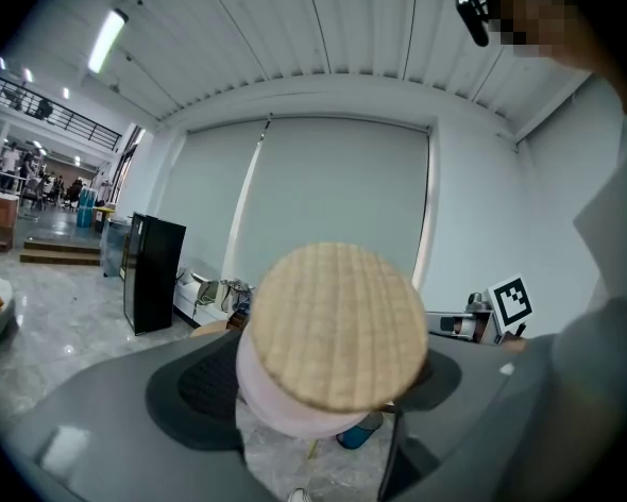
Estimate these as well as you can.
<question>Camera distance of pixel 425,218?</question>
<answer>roughly 1.14 meters</answer>
<question>Hey, which is nearer the camera, pixel 255,251 or pixel 212,135?</question>
<answer>pixel 255,251</answer>
<question>Pixel 326,233 is less than 0.7 meters from camera, true? (Y/N)</question>
<answer>N</answer>
<question>What's the depth to pixel 434,204?</question>
<answer>roughly 1.04 meters</answer>
<question>how far between pixel 326,233 and pixel 434,204</question>
<answer>roughly 0.89 meters</answer>
